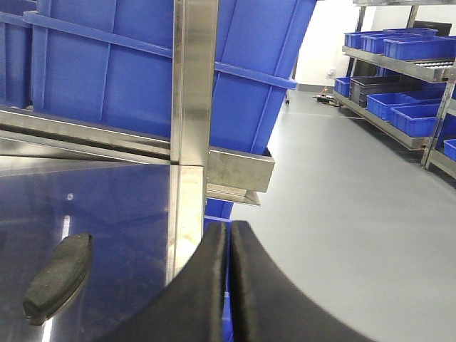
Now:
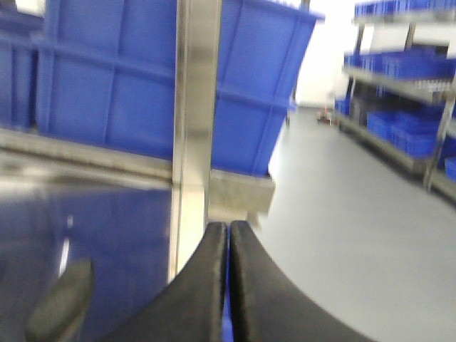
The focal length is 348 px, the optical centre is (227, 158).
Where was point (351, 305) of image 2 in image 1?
[348, 282]
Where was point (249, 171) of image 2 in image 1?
[248, 148]
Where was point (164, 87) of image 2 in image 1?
[161, 65]
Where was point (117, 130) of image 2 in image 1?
[114, 107]
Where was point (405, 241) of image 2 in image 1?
[403, 221]
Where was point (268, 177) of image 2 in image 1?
[267, 154]
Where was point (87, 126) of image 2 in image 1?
[83, 104]
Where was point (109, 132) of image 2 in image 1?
[106, 110]
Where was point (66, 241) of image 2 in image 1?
[65, 216]
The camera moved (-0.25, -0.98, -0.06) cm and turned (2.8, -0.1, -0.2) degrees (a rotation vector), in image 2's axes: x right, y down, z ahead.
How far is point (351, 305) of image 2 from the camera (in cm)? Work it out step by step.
Same point in image 1: (348, 282)
Lens distortion: small
Corrected for the turn = (348, 282) rotated by (-2.8, 0.1, 0.2) degrees = (351, 302)
Shift in y = 302 − 305 = -3 px, too small to triangulate
Estimated depth ≈ 165.3 cm
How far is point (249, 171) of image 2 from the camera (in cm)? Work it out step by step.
Same point in image 1: (248, 148)
Lens distortion: small
Corrected for the turn = (248, 148) rotated by (-2.8, 0.1, 0.2) degrees = (249, 165)
Shift in y = 165 − 171 = -6 px, too small to triangulate
Estimated depth ≈ 74.5 cm
